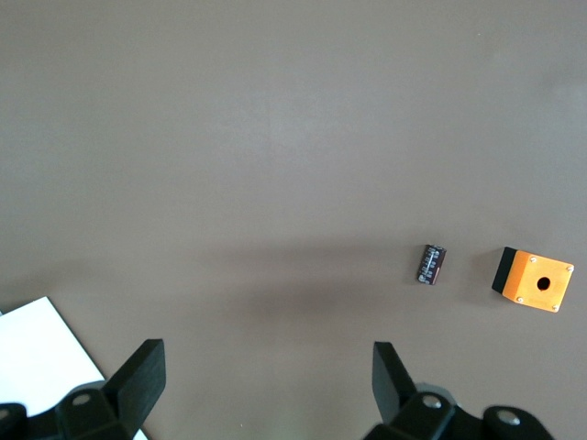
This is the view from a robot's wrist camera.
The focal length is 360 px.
Under 80cm from the camera, pixel (x=550, y=288)? Write 1 for yes and 0 for no.
1
Please tell me the depth of pixel (x=366, y=214) as seen from the camera. (in cm) Digits only.
58.2
Let me know the depth of the orange box seen at (x=534, y=280). (in cm) Digits only.
53.6
I'm checking: pixel (x=377, y=203) further than 40cm from the camera? Write 1 for yes and 0 for no.
1
How far into the scene is pixel (x=49, y=162), counting from the camera? (in cm) Digits only.
56.9
Give me the depth of pixel (x=65, y=379). (in cm) Digits only.
55.2
Say the depth of pixel (x=70, y=277). (in cm) Digits only.
59.4
